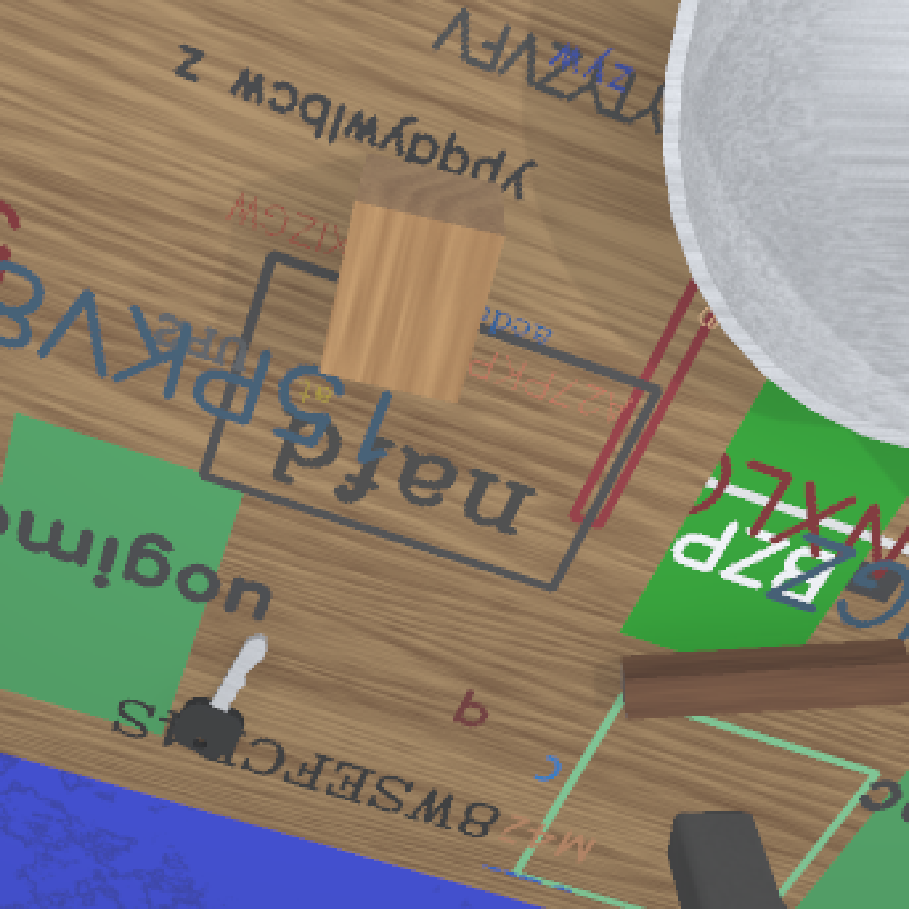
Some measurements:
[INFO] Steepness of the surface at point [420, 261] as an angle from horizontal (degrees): 0
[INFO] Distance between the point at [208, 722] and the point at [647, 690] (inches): 4.8
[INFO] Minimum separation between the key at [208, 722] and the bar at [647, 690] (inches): 3.8
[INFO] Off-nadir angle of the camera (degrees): 30
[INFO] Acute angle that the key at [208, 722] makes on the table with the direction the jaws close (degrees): 63
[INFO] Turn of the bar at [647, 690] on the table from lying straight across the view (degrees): 6
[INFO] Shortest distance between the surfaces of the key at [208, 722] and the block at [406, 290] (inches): 3.8
